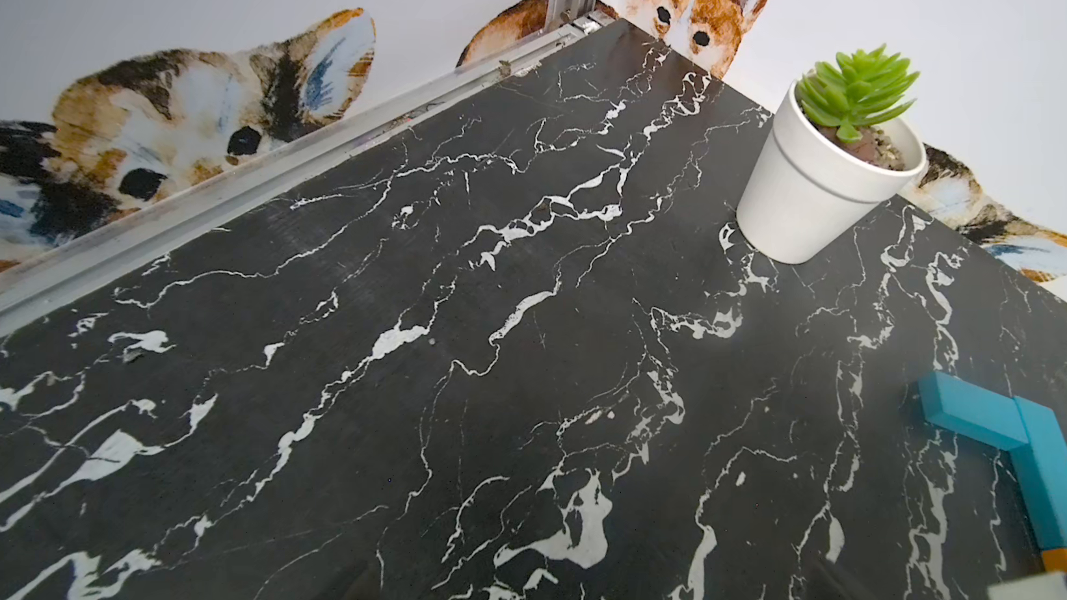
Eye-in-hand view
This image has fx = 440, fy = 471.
The teal block @ (x=978, y=413) — how wide is it in reality?

approximately 3.3 cm

